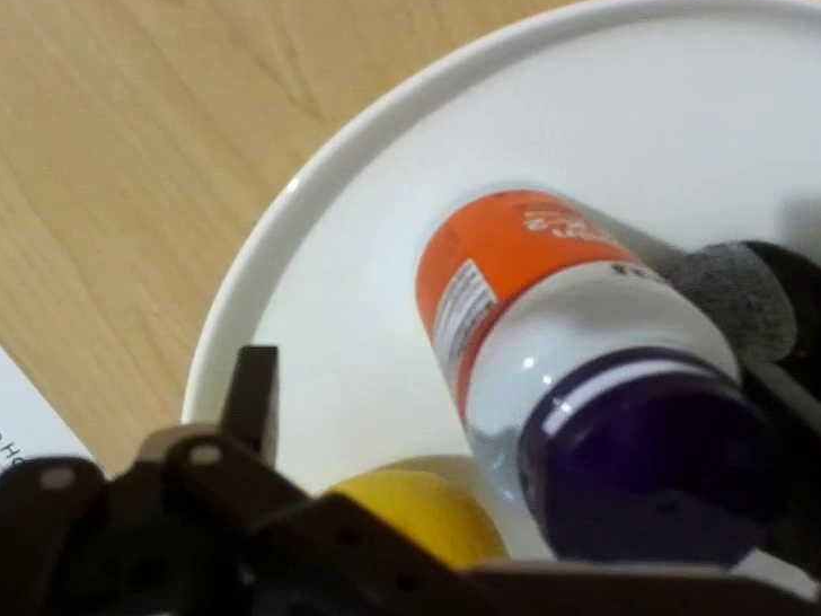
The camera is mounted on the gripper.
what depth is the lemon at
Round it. 21 cm
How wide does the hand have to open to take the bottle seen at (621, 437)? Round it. 5 cm
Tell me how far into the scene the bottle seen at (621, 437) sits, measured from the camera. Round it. 13 cm
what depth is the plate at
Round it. 22 cm
